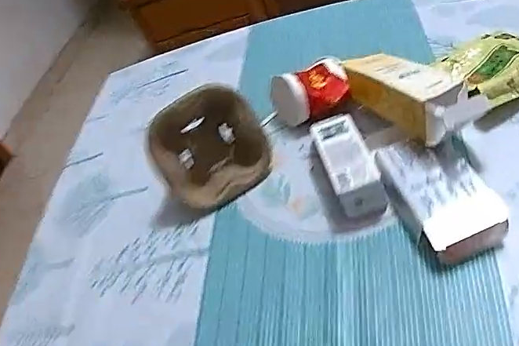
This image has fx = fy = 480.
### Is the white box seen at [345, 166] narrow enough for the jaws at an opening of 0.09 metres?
yes

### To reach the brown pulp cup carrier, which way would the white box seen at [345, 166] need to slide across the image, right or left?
left

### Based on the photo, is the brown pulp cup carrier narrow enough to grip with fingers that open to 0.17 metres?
yes

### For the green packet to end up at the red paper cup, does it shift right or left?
left

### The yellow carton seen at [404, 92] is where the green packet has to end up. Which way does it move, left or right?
left

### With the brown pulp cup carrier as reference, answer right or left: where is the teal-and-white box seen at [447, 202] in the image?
right

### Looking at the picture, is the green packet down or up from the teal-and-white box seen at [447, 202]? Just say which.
up

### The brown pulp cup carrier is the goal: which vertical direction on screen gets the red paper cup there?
down

